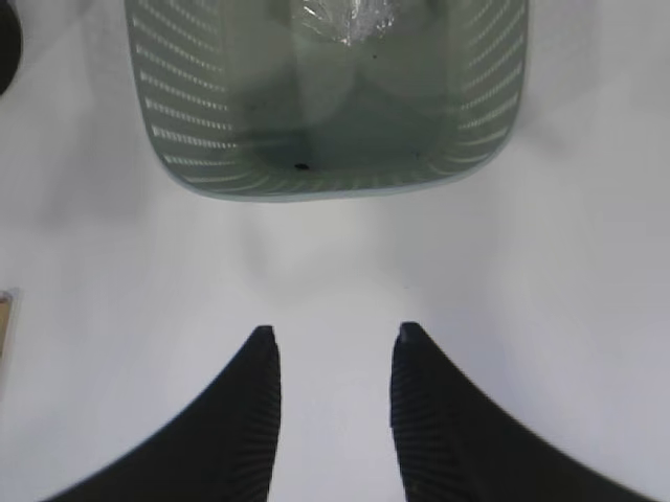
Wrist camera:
fingertip line-up move for the green basket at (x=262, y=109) ... 3.6 cm to the left, 1.7 cm up.
camera range to the green basket ... 28.8 cm.
